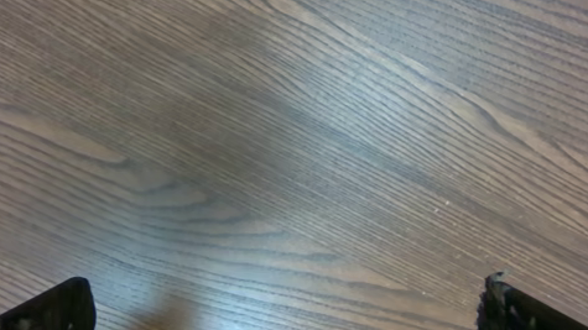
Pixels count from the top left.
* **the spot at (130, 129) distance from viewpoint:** 11.9 inches
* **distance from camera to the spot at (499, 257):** 13.5 inches
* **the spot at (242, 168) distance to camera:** 12.3 inches
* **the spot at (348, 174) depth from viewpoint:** 12.6 inches
